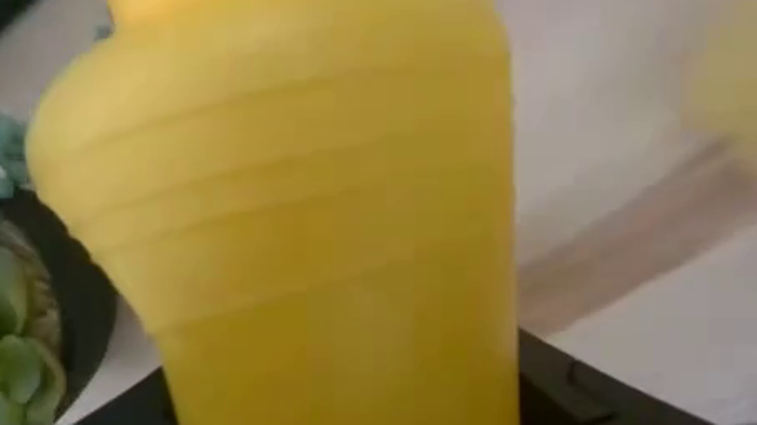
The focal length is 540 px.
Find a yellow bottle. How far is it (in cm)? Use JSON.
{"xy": [270, 135], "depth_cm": 5.4}
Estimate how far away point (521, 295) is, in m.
0.196
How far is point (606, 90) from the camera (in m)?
0.187
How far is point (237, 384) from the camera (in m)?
0.060
